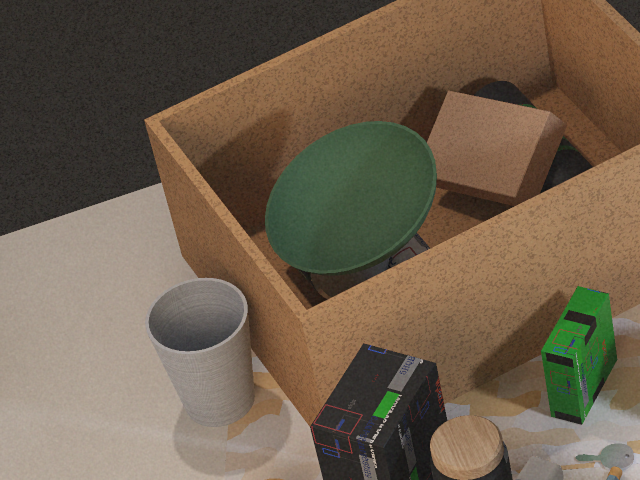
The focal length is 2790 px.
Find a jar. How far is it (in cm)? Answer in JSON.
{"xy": [469, 451], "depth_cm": 212.7}
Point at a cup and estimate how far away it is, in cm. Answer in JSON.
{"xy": [205, 348], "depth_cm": 241.5}
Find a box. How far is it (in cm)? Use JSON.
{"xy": [579, 355], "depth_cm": 228.6}
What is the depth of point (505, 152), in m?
2.46
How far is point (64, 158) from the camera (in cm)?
389.0
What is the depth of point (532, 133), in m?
2.45
